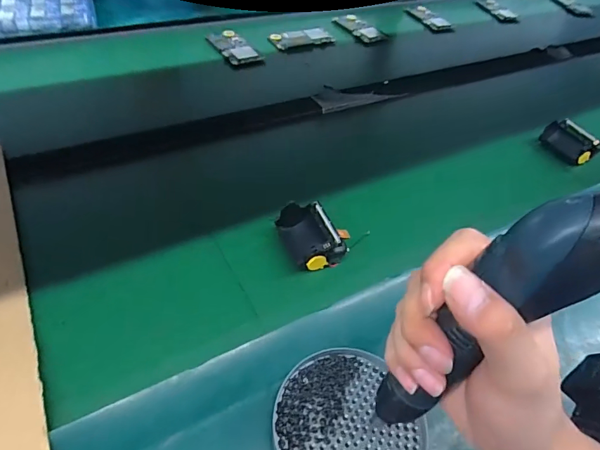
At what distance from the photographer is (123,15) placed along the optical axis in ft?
2.988

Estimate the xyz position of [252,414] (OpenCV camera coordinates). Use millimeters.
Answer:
(-37, 146, 320)

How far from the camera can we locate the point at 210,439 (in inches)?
12.07

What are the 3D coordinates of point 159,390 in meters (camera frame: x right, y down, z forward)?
(-0.109, 0.128, 0.320)

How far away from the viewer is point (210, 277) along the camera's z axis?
1.359ft

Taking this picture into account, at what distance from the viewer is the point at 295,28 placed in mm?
819

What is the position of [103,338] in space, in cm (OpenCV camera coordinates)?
(-17.6, 10.2, 36.9)

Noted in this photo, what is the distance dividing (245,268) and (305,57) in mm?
517

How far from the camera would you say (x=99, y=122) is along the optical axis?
0.694 m

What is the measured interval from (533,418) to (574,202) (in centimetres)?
10.2

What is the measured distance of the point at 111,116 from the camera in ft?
2.291

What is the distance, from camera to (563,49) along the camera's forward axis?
928mm

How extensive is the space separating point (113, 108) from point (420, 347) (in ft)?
2.160

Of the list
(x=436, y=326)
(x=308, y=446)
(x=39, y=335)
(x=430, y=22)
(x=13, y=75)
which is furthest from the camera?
(x=430, y=22)

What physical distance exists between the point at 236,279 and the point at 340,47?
588 millimetres

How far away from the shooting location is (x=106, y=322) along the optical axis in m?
0.377

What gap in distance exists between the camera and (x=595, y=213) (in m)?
0.155

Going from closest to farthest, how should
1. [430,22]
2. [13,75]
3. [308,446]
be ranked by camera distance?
1. [308,446]
2. [13,75]
3. [430,22]

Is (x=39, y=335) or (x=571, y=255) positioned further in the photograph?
(x=39, y=335)

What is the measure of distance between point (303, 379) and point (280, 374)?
20 mm

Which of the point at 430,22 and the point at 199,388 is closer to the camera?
the point at 199,388

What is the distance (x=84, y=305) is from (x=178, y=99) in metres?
0.457

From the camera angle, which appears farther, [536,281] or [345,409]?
[345,409]
